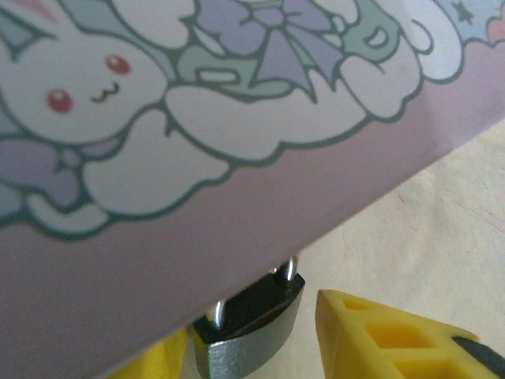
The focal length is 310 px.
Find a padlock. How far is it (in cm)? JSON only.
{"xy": [251, 317], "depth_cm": 7.8}
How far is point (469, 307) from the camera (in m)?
0.147
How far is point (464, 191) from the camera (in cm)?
16.8
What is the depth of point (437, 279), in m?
0.143
